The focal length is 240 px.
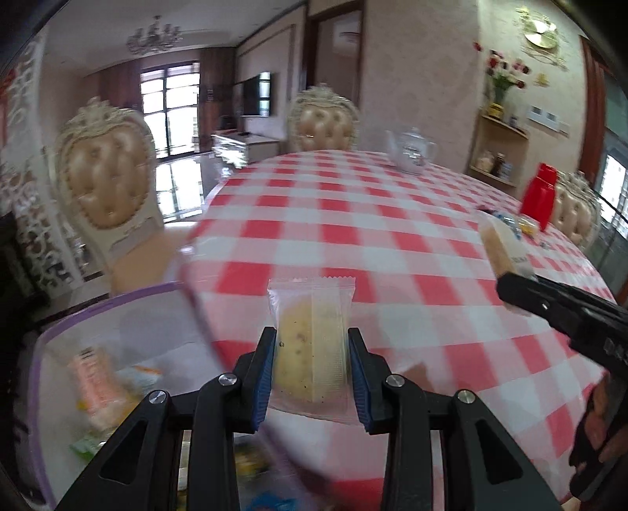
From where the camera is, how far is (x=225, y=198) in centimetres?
43.4

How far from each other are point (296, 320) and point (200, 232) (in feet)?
0.872

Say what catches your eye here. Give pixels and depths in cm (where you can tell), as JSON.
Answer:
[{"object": "white bin", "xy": [117, 314], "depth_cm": 22.3}, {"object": "wrapped biscuit", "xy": [309, 346], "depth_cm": 11.8}, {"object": "white teapot", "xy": [412, 151], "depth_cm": 70.3}, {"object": "red container", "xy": [540, 196]}]

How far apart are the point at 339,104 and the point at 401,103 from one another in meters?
0.525

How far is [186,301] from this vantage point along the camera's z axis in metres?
0.247

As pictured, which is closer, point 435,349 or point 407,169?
point 435,349

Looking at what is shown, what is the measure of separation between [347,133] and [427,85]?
2.363 ft

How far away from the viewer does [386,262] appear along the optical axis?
30.0 centimetres

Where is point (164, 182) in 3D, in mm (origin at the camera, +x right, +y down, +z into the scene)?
(-2175, -1314, 2974)

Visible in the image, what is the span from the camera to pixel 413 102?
1.314m

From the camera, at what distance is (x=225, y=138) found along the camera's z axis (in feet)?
11.025

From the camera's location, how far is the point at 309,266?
0.280 metres

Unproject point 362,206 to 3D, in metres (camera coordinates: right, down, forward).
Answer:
(0.100, -0.122, 0.444)

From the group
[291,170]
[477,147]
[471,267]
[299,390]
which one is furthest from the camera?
[477,147]

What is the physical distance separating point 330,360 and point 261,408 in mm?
47

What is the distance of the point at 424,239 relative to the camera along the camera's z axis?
36.0 centimetres

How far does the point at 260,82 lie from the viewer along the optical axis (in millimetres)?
3065

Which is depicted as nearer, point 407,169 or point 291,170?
point 291,170
